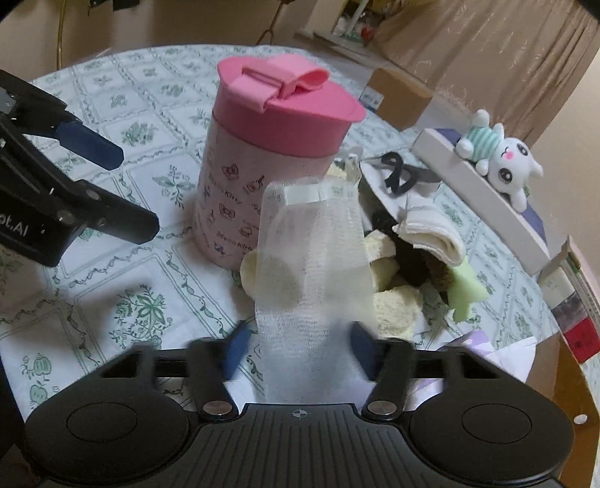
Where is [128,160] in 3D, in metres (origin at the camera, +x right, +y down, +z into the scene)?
(-0.167, -0.097, 0.226)

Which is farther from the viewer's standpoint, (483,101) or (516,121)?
(483,101)

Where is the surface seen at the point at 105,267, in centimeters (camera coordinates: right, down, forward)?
(-13.8, 0.6, 16.5)

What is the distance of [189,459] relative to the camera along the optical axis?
40 mm

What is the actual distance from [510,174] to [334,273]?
1.531 feet

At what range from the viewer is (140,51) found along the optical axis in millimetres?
390

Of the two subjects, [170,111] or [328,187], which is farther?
[170,111]

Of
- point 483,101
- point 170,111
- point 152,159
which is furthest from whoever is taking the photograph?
point 483,101

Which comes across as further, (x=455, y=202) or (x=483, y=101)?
(x=483, y=101)

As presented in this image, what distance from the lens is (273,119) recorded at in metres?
0.117

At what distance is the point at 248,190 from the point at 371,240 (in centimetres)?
10.0

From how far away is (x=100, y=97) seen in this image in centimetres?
27.0

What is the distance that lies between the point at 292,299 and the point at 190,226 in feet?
0.407

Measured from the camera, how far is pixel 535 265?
0.391m

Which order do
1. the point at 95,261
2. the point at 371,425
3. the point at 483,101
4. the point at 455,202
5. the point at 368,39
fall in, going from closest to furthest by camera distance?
the point at 371,425
the point at 95,261
the point at 455,202
the point at 483,101
the point at 368,39

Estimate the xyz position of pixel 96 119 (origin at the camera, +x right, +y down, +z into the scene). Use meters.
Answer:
(-0.247, -0.170, 0.243)

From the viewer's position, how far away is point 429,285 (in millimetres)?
273

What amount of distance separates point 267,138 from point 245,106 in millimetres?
20

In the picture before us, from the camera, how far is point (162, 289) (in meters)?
0.176

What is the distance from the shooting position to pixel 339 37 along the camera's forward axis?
1.409 metres

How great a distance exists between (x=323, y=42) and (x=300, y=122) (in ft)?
5.544

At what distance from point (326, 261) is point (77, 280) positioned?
169 millimetres

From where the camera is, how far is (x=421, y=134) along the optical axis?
466mm
